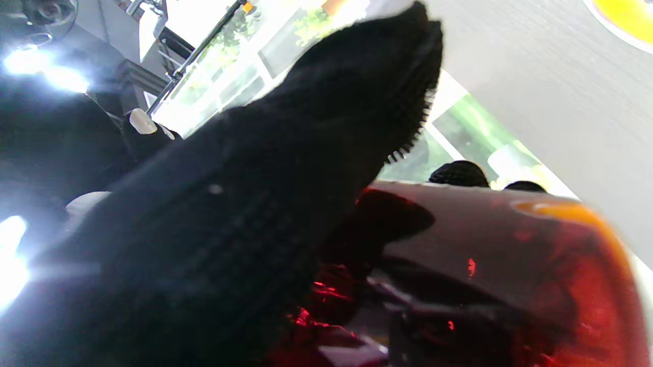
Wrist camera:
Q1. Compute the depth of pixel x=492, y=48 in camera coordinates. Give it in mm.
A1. 340 millimetres

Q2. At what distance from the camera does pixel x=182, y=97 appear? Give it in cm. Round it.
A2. 104 centimetres

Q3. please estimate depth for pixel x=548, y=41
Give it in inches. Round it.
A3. 10 inches

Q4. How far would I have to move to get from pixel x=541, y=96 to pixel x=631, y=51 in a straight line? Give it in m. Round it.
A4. 0.13 metres

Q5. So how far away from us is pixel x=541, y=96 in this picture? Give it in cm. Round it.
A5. 32 centimetres

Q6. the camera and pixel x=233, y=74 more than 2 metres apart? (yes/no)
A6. no

